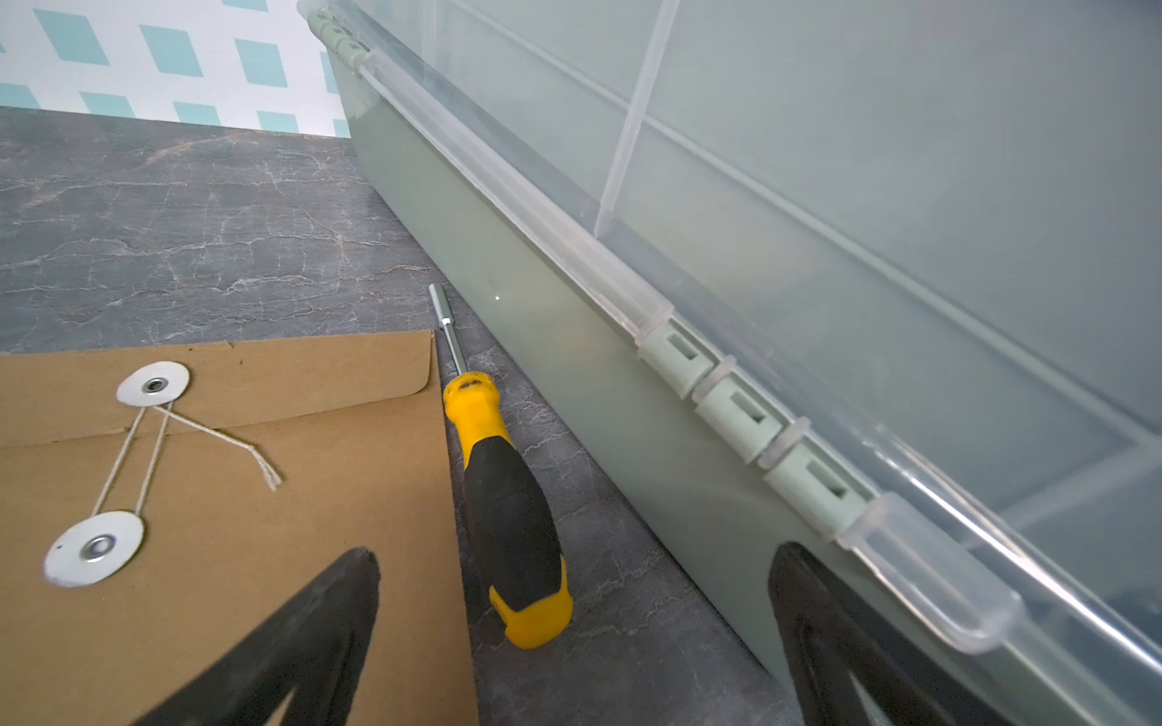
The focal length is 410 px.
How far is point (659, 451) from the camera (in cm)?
14.3
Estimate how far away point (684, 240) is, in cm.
10.6
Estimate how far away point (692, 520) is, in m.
0.146
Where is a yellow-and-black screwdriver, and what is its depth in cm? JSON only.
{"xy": [514, 540], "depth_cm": 14.4}
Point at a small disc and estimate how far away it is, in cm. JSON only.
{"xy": [159, 382], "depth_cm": 18.7}
